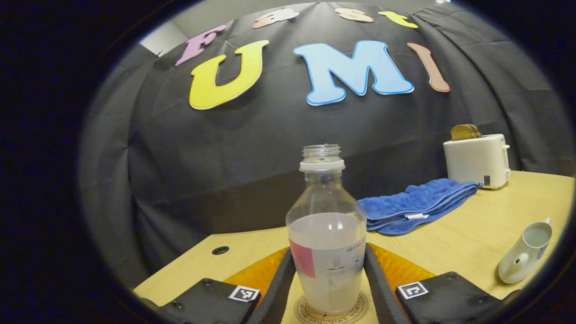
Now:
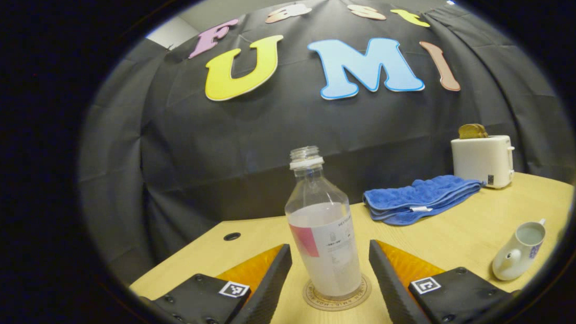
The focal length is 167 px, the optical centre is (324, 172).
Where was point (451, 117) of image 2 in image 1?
[442, 119]
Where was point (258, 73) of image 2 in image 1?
[242, 80]
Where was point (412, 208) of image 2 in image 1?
[408, 216]
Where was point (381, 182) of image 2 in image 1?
[372, 190]
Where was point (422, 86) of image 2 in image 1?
[411, 88]
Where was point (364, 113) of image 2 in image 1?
[352, 118]
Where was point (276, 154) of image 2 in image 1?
[263, 165]
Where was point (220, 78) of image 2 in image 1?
[205, 86]
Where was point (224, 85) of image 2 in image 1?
[208, 93]
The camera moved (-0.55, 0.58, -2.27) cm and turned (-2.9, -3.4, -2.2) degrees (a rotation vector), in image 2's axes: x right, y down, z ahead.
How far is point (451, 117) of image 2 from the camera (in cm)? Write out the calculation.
Same point in image 1: (442, 119)
Lens distortion: too large to triangulate
Estimated depth ≈ 47.9 cm
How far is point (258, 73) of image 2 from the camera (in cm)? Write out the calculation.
Same point in image 1: (242, 80)
Lens distortion: too large to triangulate
Estimated depth ≈ 43.8 cm
